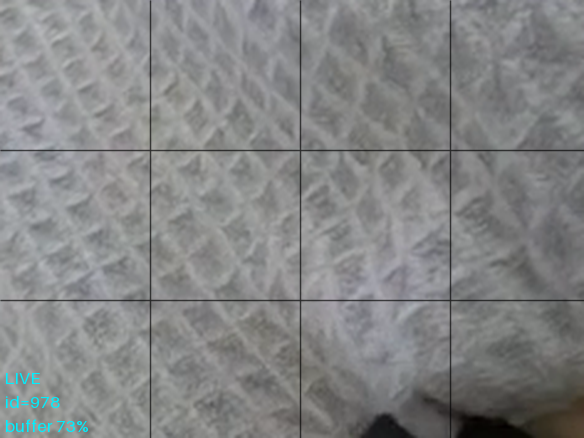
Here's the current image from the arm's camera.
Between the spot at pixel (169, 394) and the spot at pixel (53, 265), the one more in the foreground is the spot at pixel (169, 394).
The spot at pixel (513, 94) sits 8.8 cm from the camera.
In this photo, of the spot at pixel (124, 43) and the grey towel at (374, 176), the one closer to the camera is the grey towel at (374, 176).
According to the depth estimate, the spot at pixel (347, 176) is 11.0 cm from the camera.
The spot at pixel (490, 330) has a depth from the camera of 8.8 cm.
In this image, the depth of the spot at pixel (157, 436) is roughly 12.1 cm.
